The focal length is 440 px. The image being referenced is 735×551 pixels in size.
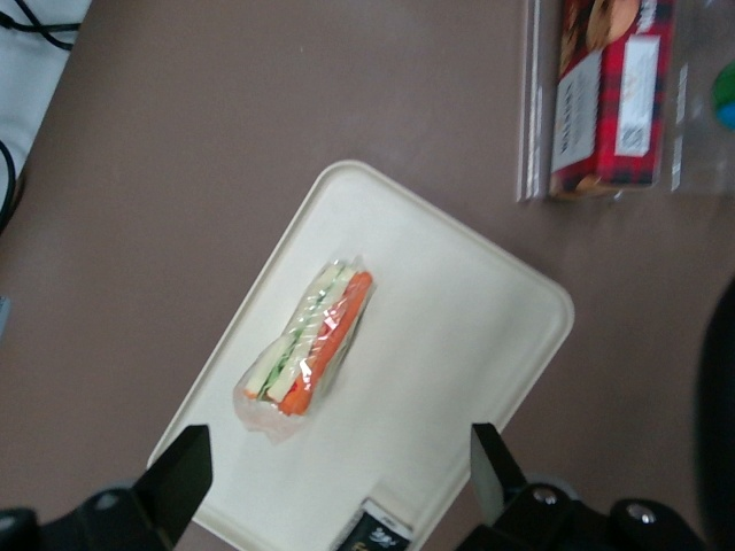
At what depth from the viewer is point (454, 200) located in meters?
0.405

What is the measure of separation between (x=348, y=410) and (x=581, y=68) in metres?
0.345

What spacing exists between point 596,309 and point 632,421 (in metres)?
0.112

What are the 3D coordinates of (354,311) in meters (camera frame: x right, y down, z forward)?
(-0.016, 0.030, 0.379)

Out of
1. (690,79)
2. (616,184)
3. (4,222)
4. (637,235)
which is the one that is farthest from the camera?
(4,222)

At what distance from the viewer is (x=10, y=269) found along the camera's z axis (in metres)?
0.433

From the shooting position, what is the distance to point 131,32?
411mm

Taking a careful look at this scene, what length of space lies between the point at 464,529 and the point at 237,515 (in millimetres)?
224

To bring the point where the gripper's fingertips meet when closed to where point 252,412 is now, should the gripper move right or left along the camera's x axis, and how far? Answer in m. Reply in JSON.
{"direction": "left", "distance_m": 0.088}

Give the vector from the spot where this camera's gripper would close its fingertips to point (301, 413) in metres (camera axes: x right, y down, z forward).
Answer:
(-0.044, 0.051, 0.179)

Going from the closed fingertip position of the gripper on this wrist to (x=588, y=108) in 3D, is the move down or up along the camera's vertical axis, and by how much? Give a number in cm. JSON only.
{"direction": "up", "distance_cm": 16.9}

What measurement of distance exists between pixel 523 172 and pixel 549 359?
0.172 m

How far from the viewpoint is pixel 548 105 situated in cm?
38.8

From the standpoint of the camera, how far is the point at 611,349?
0.405 m

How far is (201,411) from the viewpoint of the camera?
1.412ft

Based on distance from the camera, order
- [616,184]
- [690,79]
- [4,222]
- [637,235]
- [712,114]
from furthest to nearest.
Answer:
[4,222]
[637,235]
[690,79]
[712,114]
[616,184]

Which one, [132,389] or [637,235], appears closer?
[637,235]

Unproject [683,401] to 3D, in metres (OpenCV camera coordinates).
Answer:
(0.288, 0.116, 0.405)

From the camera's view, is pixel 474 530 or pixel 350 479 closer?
pixel 474 530

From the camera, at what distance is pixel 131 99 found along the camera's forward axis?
41.5cm

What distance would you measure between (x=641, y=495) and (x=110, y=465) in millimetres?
517

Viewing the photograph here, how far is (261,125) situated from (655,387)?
0.439 meters

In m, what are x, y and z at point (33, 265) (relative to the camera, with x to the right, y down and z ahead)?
(-0.334, -0.011, 0.431)

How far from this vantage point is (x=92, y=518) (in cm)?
9.1

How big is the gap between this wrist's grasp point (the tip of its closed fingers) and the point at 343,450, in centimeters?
29.4

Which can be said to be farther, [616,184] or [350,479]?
[350,479]

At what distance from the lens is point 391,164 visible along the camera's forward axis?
0.406 m
